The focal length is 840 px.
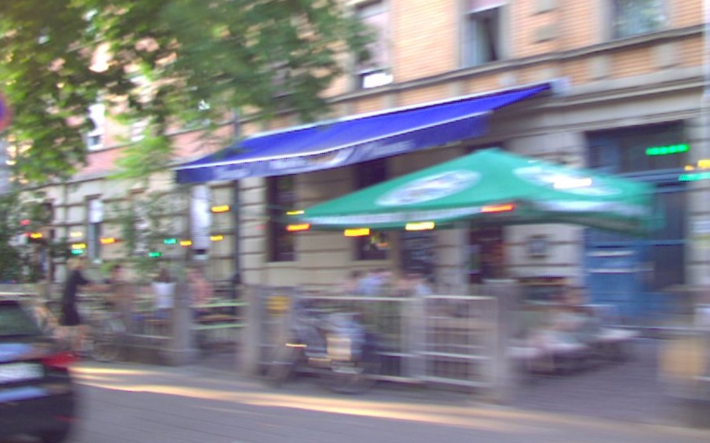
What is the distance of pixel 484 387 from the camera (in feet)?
28.7

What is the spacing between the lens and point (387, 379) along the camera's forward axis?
382 inches

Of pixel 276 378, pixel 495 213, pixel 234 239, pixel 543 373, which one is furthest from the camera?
pixel 234 239

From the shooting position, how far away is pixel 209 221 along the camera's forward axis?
23.5 metres

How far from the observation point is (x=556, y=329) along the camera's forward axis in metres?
10.6

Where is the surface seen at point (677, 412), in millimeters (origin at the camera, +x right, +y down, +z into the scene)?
(3046, 1752, 7771)

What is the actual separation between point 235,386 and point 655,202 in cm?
621

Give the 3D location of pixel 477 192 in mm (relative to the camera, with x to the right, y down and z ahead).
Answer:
(1454, -333, 9903)

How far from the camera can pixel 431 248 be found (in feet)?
58.2

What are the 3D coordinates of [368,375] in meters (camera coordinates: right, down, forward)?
(0.19, 1.93, 10.77)

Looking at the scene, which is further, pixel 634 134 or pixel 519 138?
pixel 519 138

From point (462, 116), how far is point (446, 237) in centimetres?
305

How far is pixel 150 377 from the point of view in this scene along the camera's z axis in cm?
1145

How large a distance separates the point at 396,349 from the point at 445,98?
8698mm

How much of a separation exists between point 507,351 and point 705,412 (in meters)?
2.05

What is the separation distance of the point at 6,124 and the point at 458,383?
6204 mm

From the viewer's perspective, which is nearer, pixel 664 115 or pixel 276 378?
pixel 276 378

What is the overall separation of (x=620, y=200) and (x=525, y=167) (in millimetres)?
1293

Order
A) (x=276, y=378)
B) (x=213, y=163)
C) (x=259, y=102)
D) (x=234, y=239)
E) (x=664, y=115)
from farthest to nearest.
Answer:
(x=234, y=239), (x=213, y=163), (x=259, y=102), (x=664, y=115), (x=276, y=378)

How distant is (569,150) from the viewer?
15843mm

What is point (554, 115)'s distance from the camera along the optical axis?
634 inches

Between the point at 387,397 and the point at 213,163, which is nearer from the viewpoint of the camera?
the point at 387,397

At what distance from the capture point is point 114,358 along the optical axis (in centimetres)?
1329
